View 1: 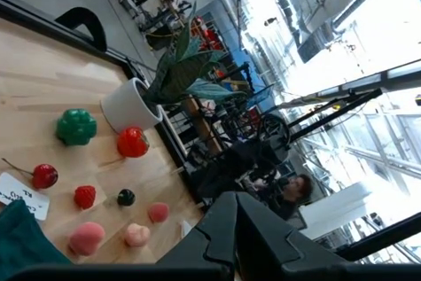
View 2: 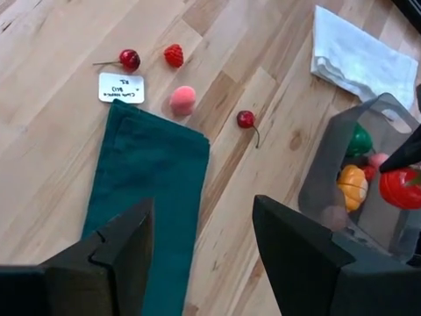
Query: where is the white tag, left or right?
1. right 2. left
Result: 2
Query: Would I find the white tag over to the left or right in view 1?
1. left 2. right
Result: 1
